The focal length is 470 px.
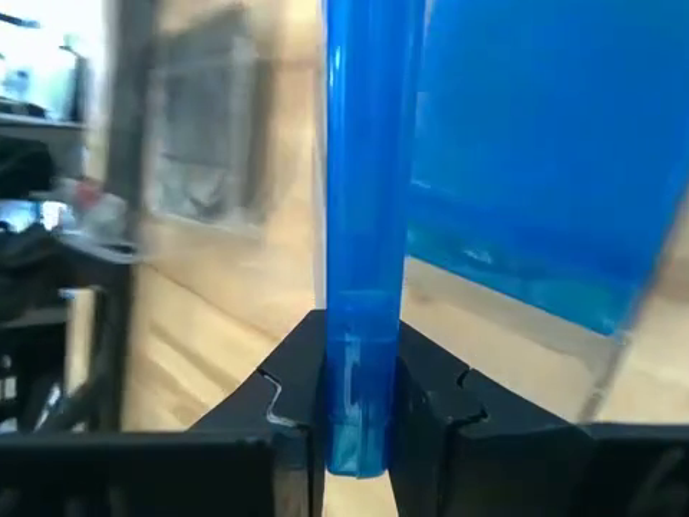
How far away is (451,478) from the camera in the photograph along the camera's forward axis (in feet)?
0.202

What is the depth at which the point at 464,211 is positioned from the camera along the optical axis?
0.262m

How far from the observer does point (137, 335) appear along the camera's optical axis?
0.520m

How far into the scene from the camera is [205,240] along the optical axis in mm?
430

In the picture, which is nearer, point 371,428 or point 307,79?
point 371,428

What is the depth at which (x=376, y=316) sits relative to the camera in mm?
75

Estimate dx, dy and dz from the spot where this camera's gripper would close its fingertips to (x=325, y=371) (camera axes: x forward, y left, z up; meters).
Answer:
(-0.030, 0.006, -0.001)

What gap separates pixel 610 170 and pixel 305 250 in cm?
20.3

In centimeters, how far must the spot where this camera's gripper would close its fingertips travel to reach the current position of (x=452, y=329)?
18.0

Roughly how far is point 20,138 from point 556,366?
4.667 feet

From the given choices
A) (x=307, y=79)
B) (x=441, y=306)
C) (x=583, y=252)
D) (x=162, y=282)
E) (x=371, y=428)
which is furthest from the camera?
(x=162, y=282)

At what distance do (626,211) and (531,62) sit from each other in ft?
0.283

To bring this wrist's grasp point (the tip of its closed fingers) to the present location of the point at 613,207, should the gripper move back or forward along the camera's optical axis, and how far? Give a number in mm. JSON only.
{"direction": "forward", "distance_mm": 110}

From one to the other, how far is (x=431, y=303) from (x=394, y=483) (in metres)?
0.205

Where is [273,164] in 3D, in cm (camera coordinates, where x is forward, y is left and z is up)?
(36.9, 5.7, 7.5)

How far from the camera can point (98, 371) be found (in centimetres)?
52.9

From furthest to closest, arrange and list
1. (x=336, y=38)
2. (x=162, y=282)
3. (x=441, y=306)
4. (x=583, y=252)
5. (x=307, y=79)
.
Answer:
(x=162, y=282) → (x=307, y=79) → (x=441, y=306) → (x=583, y=252) → (x=336, y=38)

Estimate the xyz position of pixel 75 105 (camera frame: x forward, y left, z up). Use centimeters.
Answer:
(148.9, 89.8, 51.1)

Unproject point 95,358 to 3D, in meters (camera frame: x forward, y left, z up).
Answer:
(0.536, 0.298, -0.119)

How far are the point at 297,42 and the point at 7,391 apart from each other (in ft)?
5.238

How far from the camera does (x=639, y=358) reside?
221 millimetres

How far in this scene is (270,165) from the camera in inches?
14.63

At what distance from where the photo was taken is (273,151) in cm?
37.0

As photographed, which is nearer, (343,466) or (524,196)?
(343,466)

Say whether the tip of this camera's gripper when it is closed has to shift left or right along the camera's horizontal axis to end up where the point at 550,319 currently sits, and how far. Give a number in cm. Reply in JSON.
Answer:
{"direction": "right", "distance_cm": 10.2}

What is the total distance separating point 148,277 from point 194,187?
14.8 centimetres

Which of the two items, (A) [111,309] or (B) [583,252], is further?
(A) [111,309]
